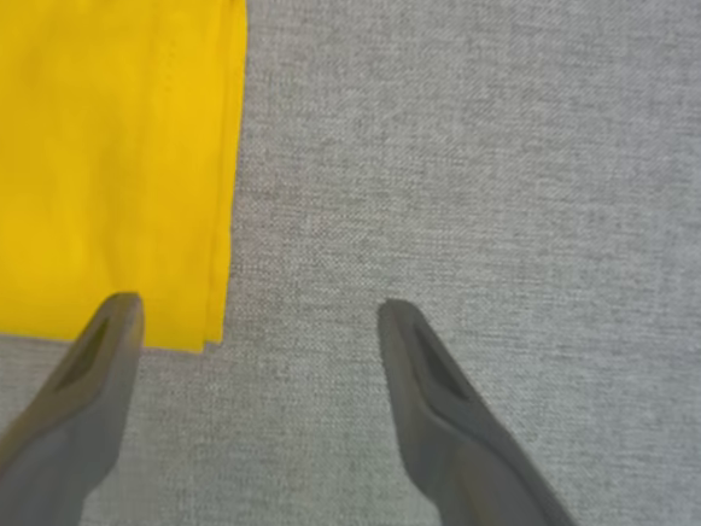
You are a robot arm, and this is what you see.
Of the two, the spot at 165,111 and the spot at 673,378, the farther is the spot at 673,378.
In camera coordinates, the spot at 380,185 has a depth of 5.5 in.
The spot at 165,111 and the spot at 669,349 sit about 5.0 in from each other.
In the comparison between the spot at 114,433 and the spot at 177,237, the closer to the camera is the spot at 114,433.
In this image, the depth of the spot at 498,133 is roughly 5.7 in.
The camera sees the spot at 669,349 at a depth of 6.0 in.
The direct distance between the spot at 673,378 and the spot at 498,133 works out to 2.8 in.
